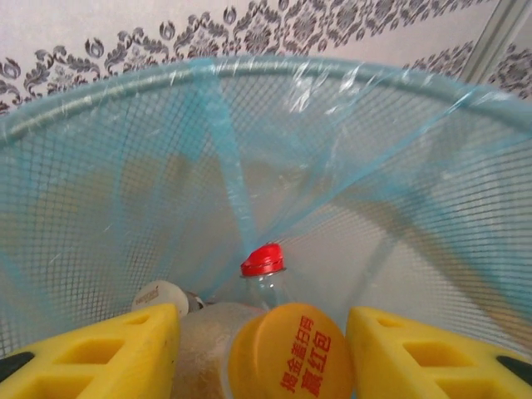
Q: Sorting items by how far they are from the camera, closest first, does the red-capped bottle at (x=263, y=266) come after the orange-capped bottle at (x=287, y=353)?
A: yes
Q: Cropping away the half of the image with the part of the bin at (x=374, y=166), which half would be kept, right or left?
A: left
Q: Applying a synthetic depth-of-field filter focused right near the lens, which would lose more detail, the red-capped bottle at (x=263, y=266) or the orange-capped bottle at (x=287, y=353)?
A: the red-capped bottle
